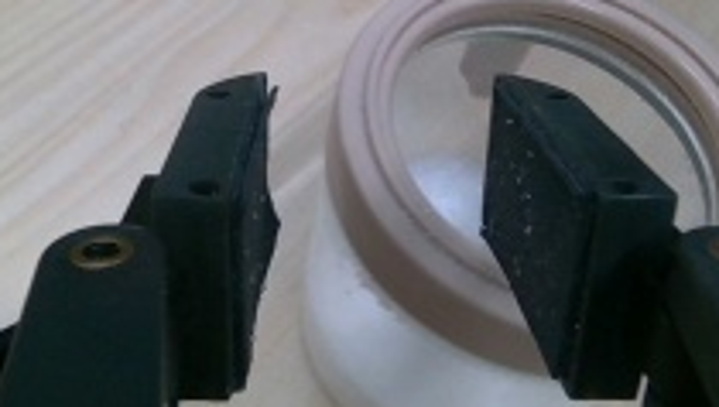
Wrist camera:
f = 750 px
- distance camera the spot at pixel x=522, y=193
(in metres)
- 0.096 m
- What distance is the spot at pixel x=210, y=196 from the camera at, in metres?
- 0.077 m
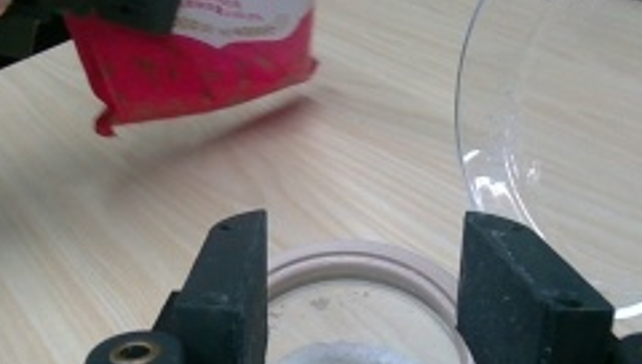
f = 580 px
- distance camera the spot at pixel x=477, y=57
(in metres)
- 0.150 m
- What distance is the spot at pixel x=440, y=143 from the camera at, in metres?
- 0.356 m
